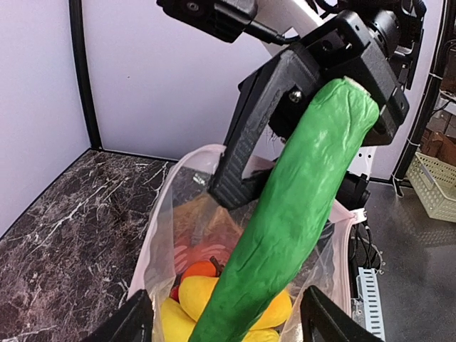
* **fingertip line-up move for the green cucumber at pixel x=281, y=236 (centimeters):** right: 2.2, up: 2.3
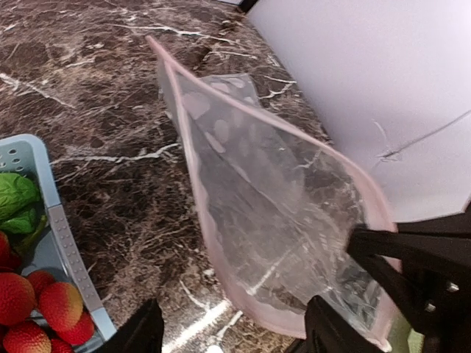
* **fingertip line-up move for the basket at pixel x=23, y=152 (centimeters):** left: 17.3, up: 4.0
